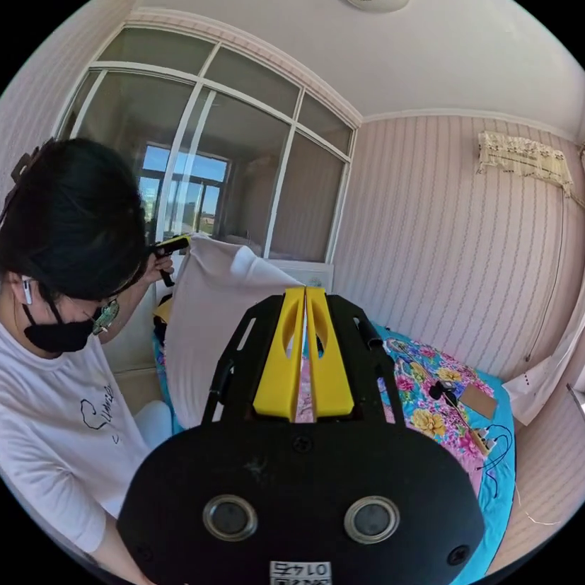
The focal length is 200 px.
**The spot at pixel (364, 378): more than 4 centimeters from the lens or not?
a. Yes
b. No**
a

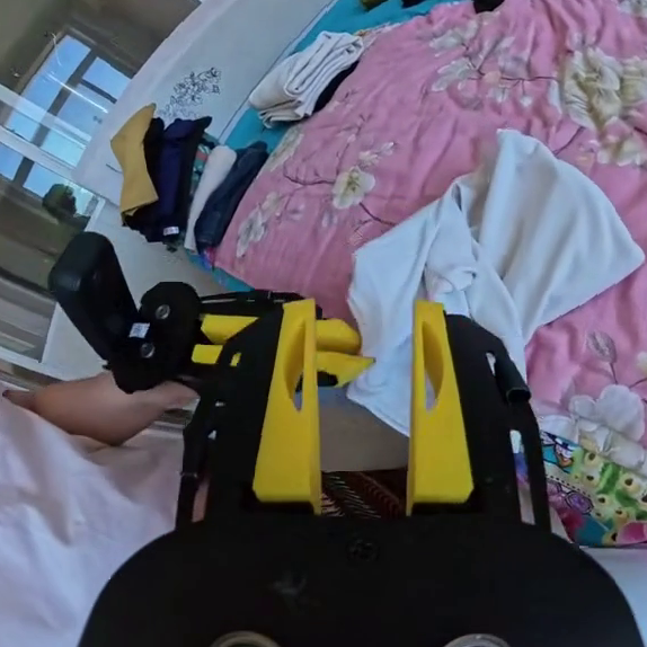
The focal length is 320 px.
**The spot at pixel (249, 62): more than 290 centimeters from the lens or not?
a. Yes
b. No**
b

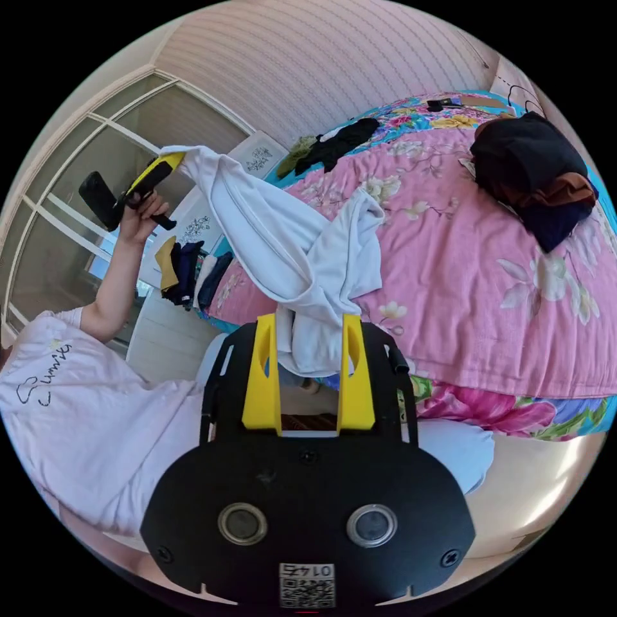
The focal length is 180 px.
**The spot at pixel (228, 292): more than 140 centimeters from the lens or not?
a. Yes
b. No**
b

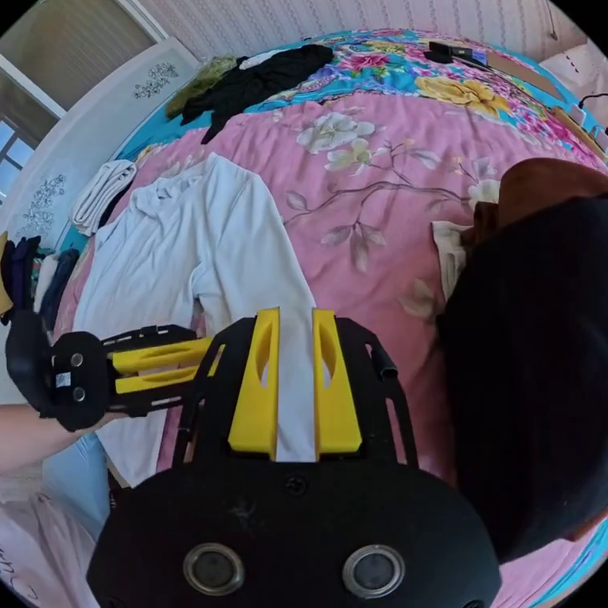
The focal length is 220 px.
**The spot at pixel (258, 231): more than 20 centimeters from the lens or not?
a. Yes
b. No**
a

